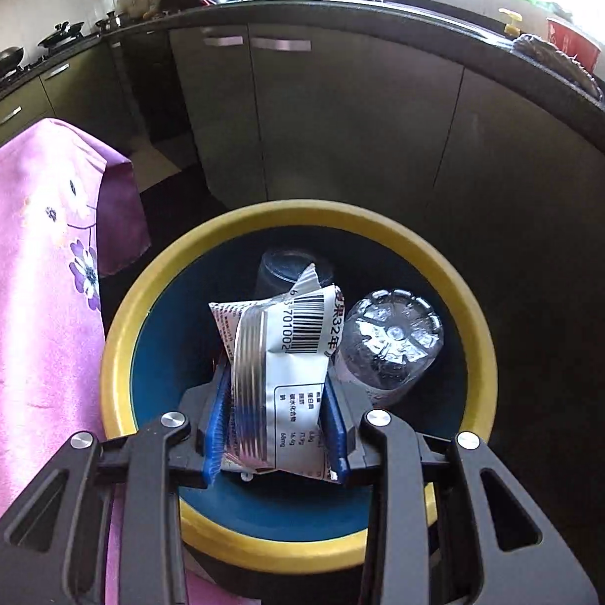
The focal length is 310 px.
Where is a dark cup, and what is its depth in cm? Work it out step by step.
Position in the image: (283, 267)
Opposite edges: (256, 276), (327, 260)
Size in the image = √((327 − 256)² + (276 − 260)²) = 73 px
Real size ≈ 5.3 cm
Depth = focal length × real size ÷ size in the image = 310 × 5.3 ÷ 73 = 22.5 cm
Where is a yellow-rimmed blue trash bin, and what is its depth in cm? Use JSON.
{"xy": [115, 353], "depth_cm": 16.1}
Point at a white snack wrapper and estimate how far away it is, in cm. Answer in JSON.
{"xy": [288, 353], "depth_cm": 10.0}
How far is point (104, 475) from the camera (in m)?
0.061
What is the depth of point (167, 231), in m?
1.112
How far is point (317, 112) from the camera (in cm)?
44.4
